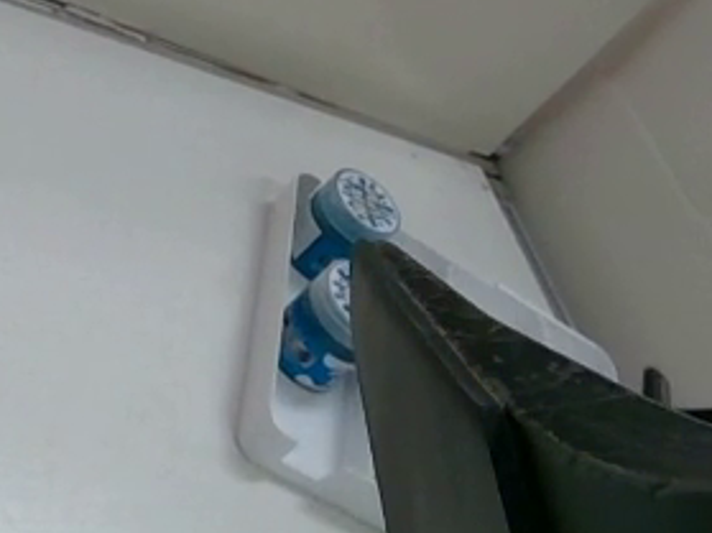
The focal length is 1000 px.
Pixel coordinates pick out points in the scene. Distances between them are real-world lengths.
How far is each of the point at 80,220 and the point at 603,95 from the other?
64.9 cm

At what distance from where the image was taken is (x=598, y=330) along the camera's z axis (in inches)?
41.53

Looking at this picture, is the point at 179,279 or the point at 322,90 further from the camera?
the point at 322,90

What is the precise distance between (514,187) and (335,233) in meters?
0.468

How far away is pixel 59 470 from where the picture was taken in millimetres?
529

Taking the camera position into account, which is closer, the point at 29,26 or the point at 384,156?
the point at 29,26

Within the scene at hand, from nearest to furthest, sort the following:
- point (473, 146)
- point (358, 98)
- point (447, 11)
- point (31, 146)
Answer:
point (31, 146) → point (447, 11) → point (358, 98) → point (473, 146)

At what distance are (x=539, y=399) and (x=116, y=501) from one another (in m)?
0.490

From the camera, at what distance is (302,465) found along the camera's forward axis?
0.634 metres

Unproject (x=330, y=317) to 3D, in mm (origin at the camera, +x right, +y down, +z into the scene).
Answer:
(-18, 32, 661)

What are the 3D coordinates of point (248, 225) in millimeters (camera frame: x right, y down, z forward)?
(-83, -32, 769)

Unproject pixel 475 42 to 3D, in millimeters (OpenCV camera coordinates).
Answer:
(117, -223, 1000)

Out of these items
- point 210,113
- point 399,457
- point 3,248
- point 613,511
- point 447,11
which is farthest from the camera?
point 447,11

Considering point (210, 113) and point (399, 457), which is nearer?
point (399, 457)

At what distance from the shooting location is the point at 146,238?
2.243 feet

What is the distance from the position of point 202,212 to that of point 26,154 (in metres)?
0.145

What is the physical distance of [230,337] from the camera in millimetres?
680

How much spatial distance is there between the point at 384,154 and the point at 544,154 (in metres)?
0.242

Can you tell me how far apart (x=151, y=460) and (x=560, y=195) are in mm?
667

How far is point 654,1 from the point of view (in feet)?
3.399

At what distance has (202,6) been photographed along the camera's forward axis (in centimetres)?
84.8

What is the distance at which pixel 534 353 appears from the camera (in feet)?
0.338

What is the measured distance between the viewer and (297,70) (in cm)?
95.3
